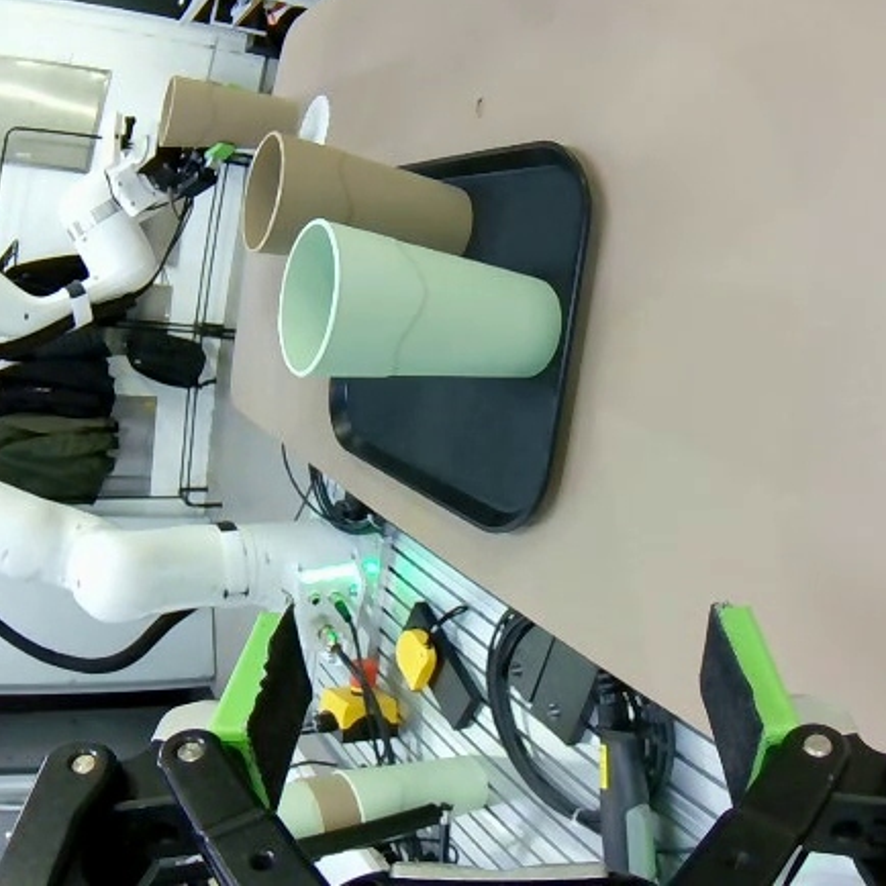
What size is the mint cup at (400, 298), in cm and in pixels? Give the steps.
Actual span: about 17.2 cm
Endpoints: (280, 298), (558, 298)
Apparent span = 558 - 280 = 278 px
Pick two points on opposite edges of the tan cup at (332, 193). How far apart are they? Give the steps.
Actual span: about 16.6 cm
Endpoints: (245, 193), (464, 193)
Apparent span = 464 - 245 = 219 px
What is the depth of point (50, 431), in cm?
353.2
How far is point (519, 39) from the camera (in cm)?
51.4
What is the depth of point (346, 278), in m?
0.365
